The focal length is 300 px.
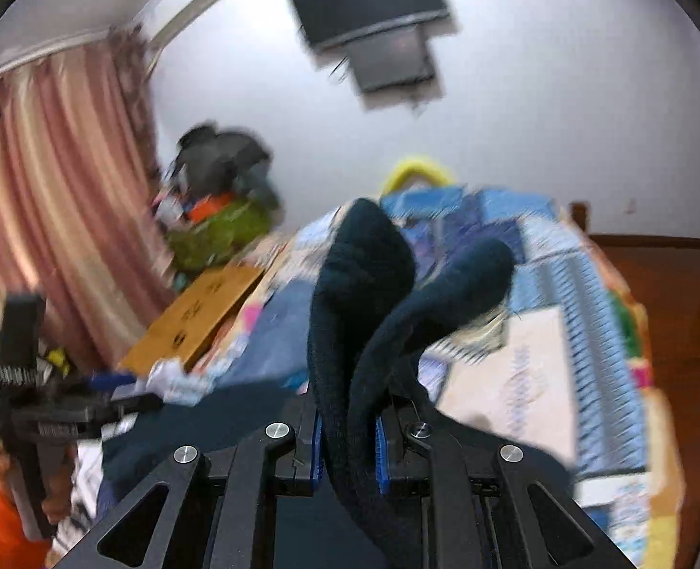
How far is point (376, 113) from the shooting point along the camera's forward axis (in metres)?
1.354

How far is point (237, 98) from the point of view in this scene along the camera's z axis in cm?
148.9

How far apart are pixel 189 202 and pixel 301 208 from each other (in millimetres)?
758

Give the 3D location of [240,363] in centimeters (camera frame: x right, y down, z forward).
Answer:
(-20.4, 14.4, 50.9)

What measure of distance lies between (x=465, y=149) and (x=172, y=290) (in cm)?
189.5

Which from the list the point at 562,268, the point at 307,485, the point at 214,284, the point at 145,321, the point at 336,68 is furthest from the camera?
the point at 145,321

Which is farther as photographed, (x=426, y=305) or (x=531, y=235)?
(x=531, y=235)

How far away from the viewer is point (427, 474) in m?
0.061

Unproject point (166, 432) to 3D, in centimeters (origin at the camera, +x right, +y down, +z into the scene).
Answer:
(-26.9, 21.2, 33.2)

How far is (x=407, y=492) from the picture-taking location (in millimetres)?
61

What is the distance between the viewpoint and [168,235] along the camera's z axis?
5.693 ft

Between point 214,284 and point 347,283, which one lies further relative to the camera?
point 214,284

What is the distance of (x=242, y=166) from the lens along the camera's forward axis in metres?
1.558

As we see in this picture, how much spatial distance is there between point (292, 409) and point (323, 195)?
1.774 metres

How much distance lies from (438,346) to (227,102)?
1.914 meters

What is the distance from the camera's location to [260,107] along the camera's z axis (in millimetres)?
1499

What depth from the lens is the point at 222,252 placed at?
163.7 cm
